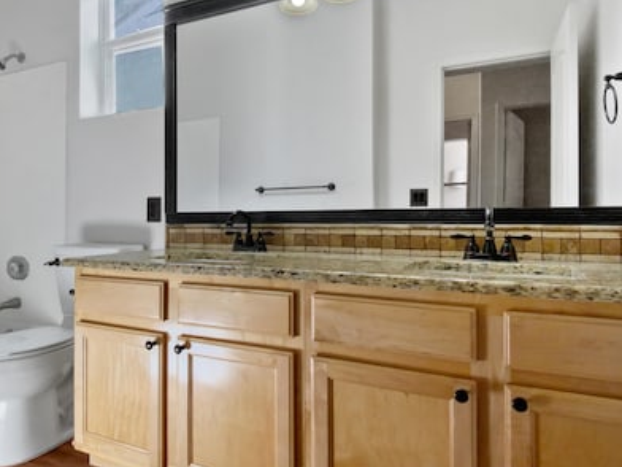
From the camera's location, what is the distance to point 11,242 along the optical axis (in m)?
2.72

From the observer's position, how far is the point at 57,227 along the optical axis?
101 inches

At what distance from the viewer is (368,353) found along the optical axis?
1.28 metres

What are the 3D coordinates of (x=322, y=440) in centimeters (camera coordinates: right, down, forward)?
(2, 56, 135)

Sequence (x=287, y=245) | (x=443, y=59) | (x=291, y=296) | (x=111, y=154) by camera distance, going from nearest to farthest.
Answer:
1. (x=291, y=296)
2. (x=443, y=59)
3. (x=287, y=245)
4. (x=111, y=154)

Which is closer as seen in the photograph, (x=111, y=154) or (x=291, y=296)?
(x=291, y=296)

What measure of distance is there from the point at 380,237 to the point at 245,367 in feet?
2.30

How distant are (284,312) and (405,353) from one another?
1.14 feet

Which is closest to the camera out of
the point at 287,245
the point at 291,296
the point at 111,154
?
the point at 291,296

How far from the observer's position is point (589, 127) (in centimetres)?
154

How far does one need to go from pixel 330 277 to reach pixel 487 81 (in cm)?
90

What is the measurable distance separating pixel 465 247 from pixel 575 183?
15.2 inches

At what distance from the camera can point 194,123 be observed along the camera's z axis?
2.12m

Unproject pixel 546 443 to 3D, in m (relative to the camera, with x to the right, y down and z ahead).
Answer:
(0.51, 0.46, 1.13)

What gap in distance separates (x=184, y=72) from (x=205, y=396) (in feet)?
4.77

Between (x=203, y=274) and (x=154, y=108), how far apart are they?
119cm

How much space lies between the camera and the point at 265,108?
197cm

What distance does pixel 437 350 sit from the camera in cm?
121

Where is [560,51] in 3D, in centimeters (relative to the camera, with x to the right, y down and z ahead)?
(79, -59, 153)

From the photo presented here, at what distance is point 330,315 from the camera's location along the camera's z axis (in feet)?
4.33

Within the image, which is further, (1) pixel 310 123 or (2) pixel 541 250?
(1) pixel 310 123

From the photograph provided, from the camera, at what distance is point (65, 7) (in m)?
2.47

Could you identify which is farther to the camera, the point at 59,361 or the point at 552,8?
the point at 59,361
